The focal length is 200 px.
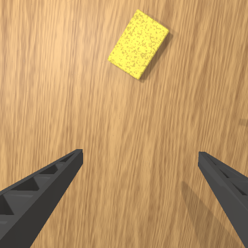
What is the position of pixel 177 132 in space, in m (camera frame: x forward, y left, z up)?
(0.400, -0.112, -0.018)

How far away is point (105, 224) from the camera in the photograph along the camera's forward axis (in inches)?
17.93

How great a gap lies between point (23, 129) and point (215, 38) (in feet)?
1.391

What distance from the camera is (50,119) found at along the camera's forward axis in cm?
40.9

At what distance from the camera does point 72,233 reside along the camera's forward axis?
18.29 inches

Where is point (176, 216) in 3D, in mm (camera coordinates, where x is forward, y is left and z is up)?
(442, -116, -203)

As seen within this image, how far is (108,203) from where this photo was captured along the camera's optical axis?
444mm

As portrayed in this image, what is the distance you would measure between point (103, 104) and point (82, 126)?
0.064 meters

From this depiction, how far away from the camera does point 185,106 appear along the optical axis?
0.387 meters

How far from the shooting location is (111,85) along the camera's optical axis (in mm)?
386

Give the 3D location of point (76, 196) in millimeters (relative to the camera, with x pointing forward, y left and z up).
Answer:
(444, 101, -153)

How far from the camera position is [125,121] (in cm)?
40.1

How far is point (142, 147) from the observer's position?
1.351 feet

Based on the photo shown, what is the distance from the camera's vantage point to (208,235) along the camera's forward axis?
0.449 meters
